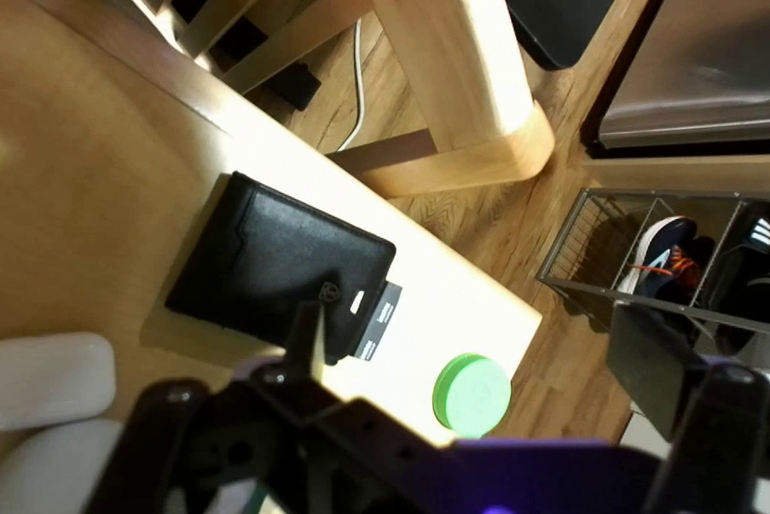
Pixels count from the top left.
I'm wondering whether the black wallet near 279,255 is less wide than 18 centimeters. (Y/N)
Y
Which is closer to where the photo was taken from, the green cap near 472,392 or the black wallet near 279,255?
black wallet
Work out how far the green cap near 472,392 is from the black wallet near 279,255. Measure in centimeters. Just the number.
18
